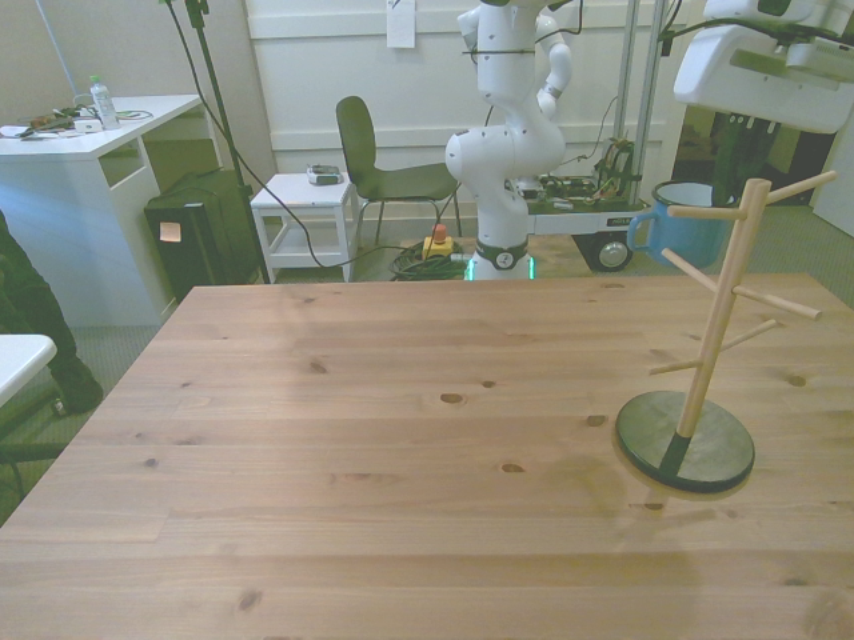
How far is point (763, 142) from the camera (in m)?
0.553
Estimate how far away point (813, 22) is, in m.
0.480
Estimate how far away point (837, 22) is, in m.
0.481
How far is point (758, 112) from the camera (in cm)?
53.1
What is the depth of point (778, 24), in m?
0.485
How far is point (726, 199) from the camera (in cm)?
57.3
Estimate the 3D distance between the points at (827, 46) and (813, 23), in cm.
6.4
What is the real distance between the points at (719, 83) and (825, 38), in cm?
10.2
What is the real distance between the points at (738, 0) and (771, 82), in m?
0.090
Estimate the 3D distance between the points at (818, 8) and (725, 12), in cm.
7.8
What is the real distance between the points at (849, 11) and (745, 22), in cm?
9.6
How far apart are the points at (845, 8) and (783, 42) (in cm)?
4.9
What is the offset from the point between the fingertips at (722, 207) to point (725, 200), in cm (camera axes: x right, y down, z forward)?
-0.6, -0.4, -1.5
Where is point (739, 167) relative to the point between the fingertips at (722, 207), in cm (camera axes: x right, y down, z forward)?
0.2, -3.7, -2.9
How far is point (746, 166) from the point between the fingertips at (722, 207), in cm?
4.9
